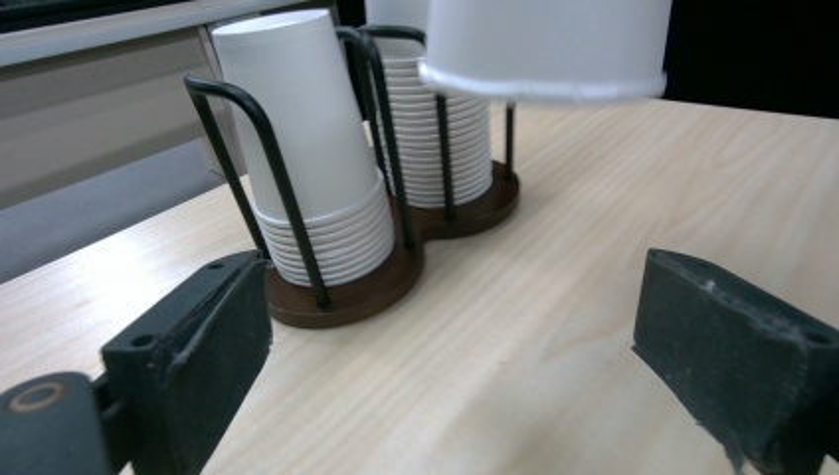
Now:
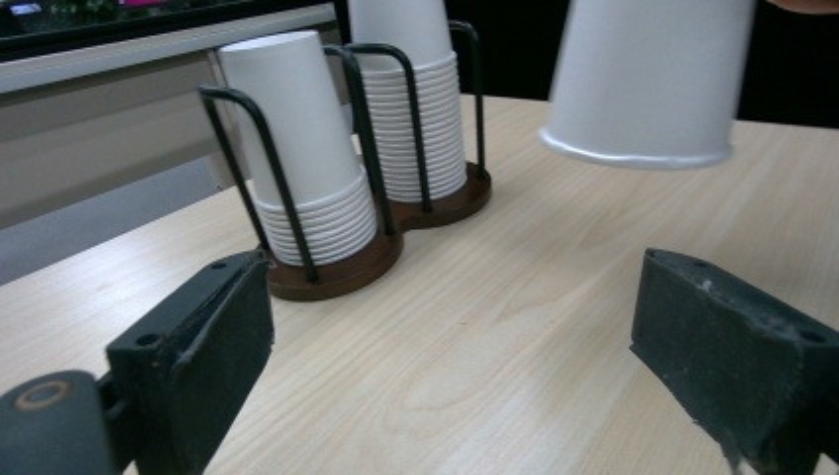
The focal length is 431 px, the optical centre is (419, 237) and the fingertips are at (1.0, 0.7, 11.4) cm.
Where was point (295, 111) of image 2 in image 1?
[304, 110]
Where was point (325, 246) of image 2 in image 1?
[337, 265]
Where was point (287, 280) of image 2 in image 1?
[294, 304]
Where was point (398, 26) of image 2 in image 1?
[422, 5]
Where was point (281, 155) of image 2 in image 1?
[286, 161]
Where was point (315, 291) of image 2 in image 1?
[327, 319]
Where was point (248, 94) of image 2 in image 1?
[245, 88]
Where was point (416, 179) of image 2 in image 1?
[439, 182]
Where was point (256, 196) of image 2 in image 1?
[257, 208]
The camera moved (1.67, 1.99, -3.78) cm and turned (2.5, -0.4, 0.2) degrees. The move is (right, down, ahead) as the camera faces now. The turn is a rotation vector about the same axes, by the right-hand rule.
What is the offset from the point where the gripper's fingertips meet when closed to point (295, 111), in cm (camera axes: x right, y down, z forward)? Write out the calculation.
In image 1: (304, 110)
Lens distortion: small
With the camera's turn undone = (304, 110) rotated by (-2.5, 0.4, -0.2) degrees = (308, 131)
Parallax in y = 131 - 111 = 20 px
Pixels from centre = 131 - 237 = -106 px
Depth = (focal length * move down - pixels from centre * move ahead) / parallax = (431 * 1.99 - (-106) * (-3.78)) / 20 = (857.69 - 400.68) / 20 = 457.01 / 20 = 22.9 cm
Right of the camera = (x - centre x) * depth / focal length = (295 - 419) * 22.9 / 431 = -6.6 cm
Down from the camera = (y - centre y) * depth / focal length = (111 - 237) * 22.9 / 431 = -6.7 cm
Offset = (right, down, depth) - fingertips = (-6.6, -6.7, 22.9) - (1.0, 0.7, 11.4) = (-7.6, -7.4, 11.5) cm
Is that point where the fingertips would close? no
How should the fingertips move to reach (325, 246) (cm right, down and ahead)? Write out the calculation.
In image 1: (337, 265)
Lens distortion: small
With the camera's turn undone = (337, 265) rotated by (-2.5, 0.4, -0.2) degrees = (340, 284)
Parallax in y = 284 - 246 = 38 px
Pixels from centre = 284 - 237 = 47 px
Depth = (focal length * move down - pixels from centre * move ahead) / parallax = (431 * 1.99 - 47 * (-3.78)) / 38 = (857.69 - (-177.66)) / 38 = 1035.35 / 38 = 27.2 cm
Right of the camera = (x - centre x) * depth / focal length = (325 - 419) * 27.2 / 431 = -5.9 cm
Down from the camera = (y - centre y) * depth / focal length = (246 - 237) * 27.2 / 431 = 0.6 cm
Offset = (right, down, depth) - fingertips = (-5.9, 0.6, 27.2) - (1.0, 0.7, 11.4) = (-6.9, -0.1, 15.8) cm
Is that point where the fingertips would close? no
